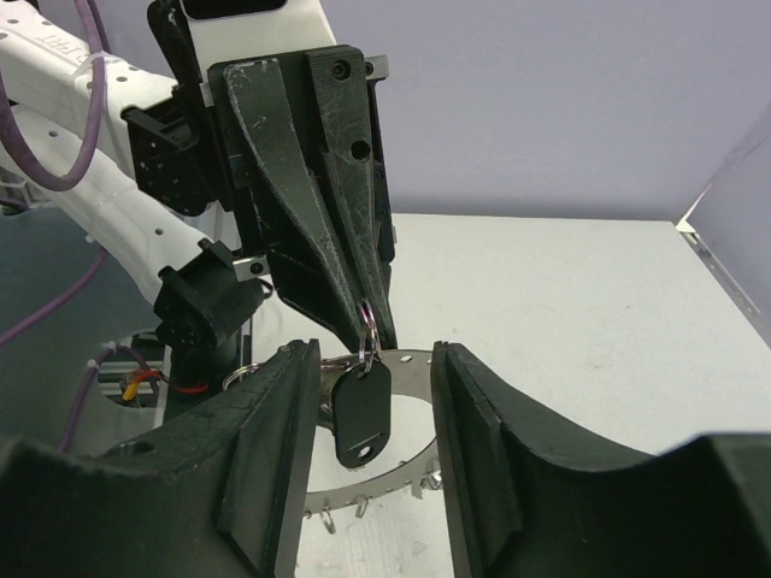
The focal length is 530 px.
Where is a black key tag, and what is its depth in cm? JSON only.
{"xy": [362, 391], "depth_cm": 17.6}
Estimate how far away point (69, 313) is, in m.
0.572
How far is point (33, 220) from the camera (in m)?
0.656
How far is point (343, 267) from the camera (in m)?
0.189
